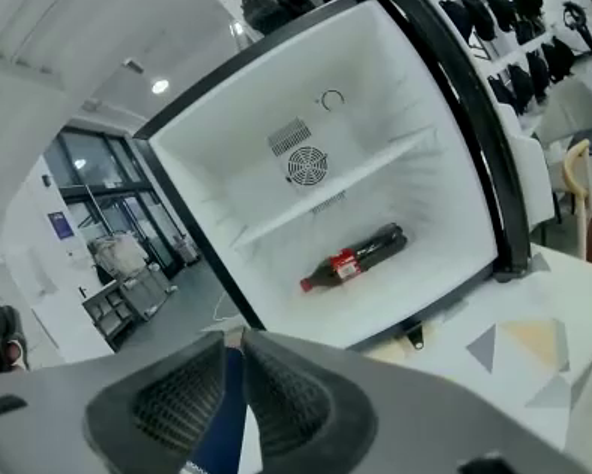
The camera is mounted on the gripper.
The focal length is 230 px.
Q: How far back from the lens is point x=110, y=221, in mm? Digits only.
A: 3166
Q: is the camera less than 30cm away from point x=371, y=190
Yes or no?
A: No.
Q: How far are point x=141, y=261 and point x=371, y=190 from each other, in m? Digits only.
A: 3.804
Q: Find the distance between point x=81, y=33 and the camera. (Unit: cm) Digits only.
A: 80.9
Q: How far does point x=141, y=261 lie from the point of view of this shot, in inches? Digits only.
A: 124.3
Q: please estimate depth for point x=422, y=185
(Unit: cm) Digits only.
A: 42.5
